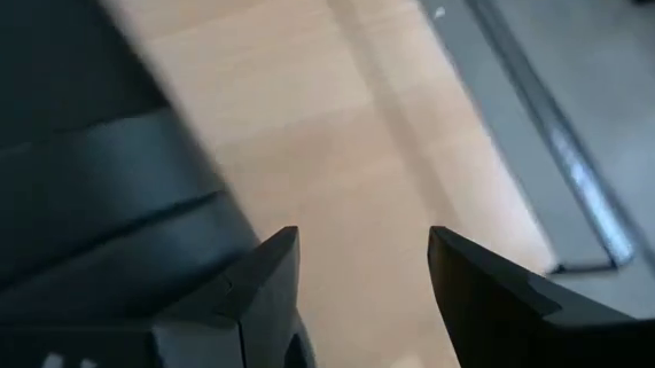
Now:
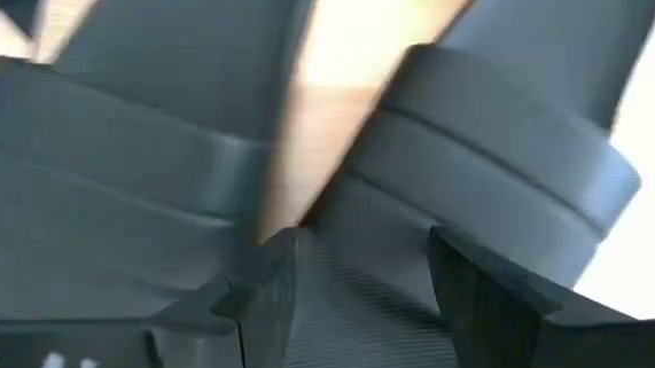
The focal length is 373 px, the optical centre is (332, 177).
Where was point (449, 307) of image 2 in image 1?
on the gripper
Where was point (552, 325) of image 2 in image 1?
on the gripper
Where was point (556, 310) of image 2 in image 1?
on the gripper
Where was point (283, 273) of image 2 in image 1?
on the gripper
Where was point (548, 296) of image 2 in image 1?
on the gripper
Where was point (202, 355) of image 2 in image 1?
on the gripper
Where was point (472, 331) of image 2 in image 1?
on the gripper
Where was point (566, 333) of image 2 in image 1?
on the gripper
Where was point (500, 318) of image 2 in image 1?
on the gripper
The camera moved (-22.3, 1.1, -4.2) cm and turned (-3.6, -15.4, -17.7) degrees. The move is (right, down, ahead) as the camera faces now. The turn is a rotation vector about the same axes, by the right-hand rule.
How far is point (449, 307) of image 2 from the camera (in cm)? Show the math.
Same point in image 1: it moves with the camera, so can't triangulate
Estimated depth ≈ 9.1 cm
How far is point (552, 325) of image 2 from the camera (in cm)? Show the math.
Same point in image 1: it moves with the camera, so can't triangulate
Estimated depth ≈ 5.7 cm
